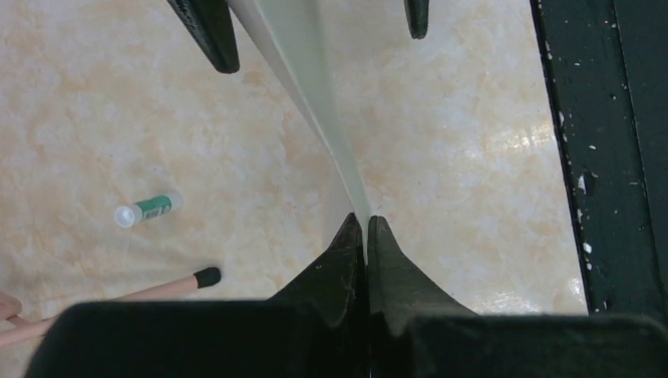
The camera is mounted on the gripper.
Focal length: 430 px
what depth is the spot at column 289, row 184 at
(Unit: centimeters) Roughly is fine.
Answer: 45 cm.
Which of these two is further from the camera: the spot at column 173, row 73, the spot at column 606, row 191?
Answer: The spot at column 173, row 73.
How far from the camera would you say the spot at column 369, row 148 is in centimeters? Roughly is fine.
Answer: 43 cm.
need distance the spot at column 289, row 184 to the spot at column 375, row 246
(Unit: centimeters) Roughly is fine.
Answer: 35 cm.
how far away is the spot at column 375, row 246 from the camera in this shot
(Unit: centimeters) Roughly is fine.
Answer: 11 cm.
